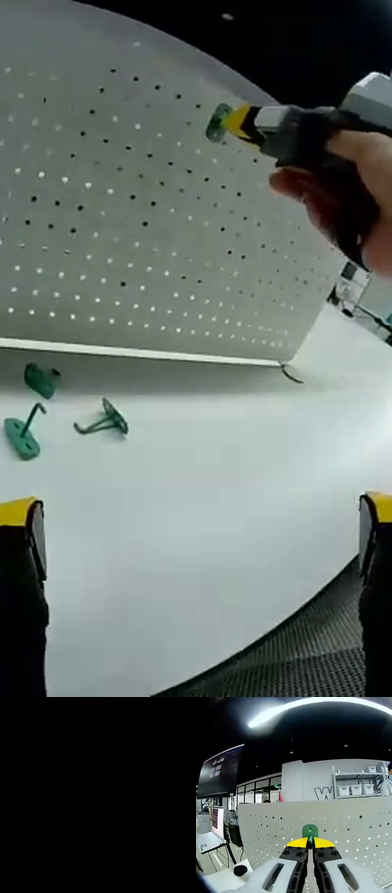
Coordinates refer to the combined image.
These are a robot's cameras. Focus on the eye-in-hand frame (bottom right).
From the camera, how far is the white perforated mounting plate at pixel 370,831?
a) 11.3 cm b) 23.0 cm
a)
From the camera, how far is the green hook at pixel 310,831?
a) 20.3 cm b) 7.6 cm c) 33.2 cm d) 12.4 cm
d)
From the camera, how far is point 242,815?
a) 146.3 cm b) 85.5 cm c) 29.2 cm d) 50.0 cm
c)
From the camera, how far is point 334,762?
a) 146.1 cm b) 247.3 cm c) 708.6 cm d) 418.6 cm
b)
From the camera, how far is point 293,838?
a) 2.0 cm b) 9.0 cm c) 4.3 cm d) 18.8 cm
d)
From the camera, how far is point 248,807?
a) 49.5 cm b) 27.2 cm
b)
